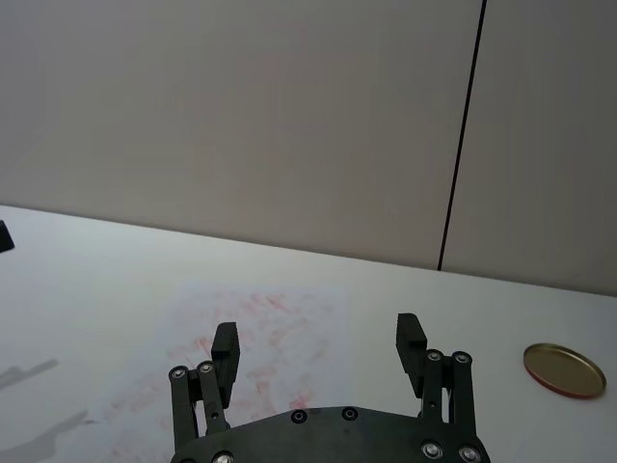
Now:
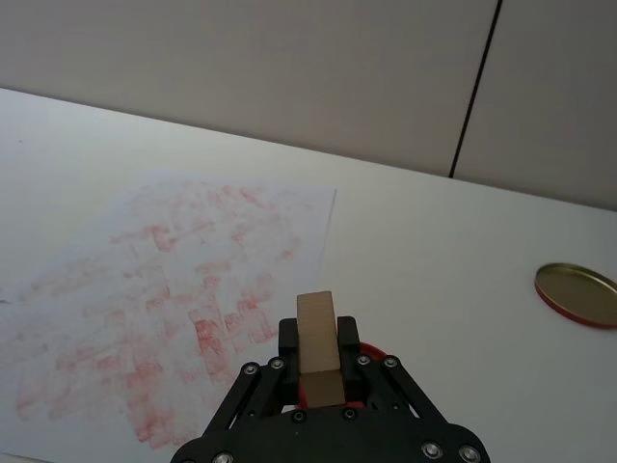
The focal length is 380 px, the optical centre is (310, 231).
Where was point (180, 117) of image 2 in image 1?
[199, 229]
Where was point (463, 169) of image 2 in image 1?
[448, 262]
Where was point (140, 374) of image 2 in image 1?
out of view
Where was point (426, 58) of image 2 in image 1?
[409, 178]
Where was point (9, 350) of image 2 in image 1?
out of view
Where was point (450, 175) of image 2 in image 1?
[438, 267]
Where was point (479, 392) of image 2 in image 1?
out of view
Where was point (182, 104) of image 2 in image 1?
[201, 219]
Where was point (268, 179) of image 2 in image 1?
[288, 285]
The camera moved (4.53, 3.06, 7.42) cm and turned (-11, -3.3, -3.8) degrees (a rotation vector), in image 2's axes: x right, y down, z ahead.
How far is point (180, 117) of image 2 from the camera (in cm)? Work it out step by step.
Same point in image 1: (199, 229)
Lens distortion: small
Corrected for the turn = (199, 229) rotated by (11, 3.3, 3.8) degrees = (223, 149)
Parallax in x = 223 − 180 = 43 px
Pixels from centre = 223 − 310 = -87 px
Depth = (focal length × move right − pixels from centre × move ahead) / parallax = (380 × 4.53 − (-87) × 7.42) / 43 = (1721.4 − (-645.54)) / 43 = 2366.94 / 43 = 55.0 cm
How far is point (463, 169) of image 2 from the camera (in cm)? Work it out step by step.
Same point in image 1: (448, 262)
Lens distortion: small
Corrected for the turn = (448, 262) rotated by (11, 3.3, 3.8) degrees = (473, 199)
Parallax in y = 199 − 169 = 30 px
Pixels from centre = 199 − 231 = -32 px
Depth = (focal length × move down − pixels from centre × move ahead) / parallax = (380 × 3.06 − (-32) × 7.42) / 30 = (1162.8 − (-237.44)) / 30 = 1400.24 / 30 = 46.7 cm
